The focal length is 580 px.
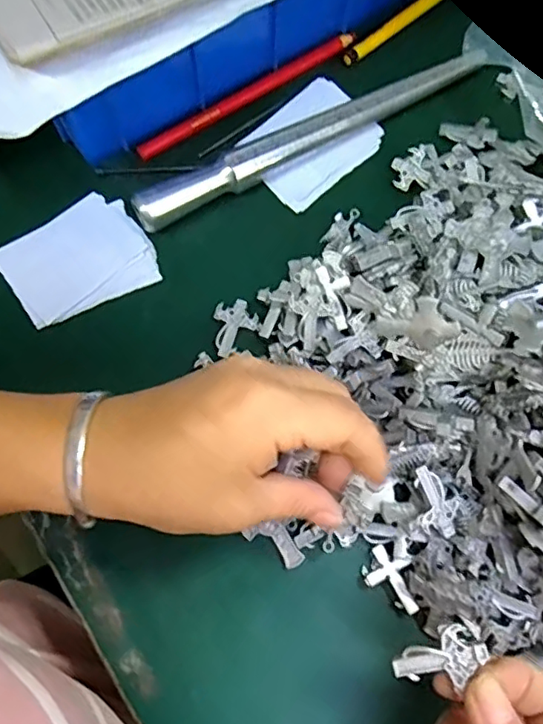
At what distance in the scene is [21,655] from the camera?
0.655ft

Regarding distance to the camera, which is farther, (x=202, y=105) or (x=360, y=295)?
(x=202, y=105)

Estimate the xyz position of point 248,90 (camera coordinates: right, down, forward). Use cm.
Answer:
(-1.5, -17.2, 36.9)

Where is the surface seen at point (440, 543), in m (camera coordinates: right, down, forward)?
(0.085, 0.091, 0.293)

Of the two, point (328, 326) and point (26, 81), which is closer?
point (26, 81)

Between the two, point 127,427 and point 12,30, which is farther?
point 12,30

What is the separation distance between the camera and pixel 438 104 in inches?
14.84

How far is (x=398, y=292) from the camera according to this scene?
0.940 ft

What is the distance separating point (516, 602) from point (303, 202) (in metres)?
0.24

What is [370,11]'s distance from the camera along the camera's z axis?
0.39m

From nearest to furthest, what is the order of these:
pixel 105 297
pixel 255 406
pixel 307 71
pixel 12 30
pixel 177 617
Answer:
pixel 255 406, pixel 12 30, pixel 177 617, pixel 105 297, pixel 307 71

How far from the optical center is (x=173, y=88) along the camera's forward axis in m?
0.34

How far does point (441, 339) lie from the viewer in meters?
0.27

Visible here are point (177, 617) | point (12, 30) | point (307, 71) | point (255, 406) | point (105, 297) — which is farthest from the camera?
point (307, 71)

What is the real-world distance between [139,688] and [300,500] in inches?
5.07

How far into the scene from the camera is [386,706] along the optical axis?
28.1 centimetres

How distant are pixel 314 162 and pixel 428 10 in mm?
144

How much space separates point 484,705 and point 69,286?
28.0cm

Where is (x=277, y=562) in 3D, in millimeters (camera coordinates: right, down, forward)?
(3, 102, 297)

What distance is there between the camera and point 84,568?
29.3 centimetres

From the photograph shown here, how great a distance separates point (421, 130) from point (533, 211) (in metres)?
0.10

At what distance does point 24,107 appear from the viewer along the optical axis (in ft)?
0.87

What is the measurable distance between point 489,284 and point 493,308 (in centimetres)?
2.9
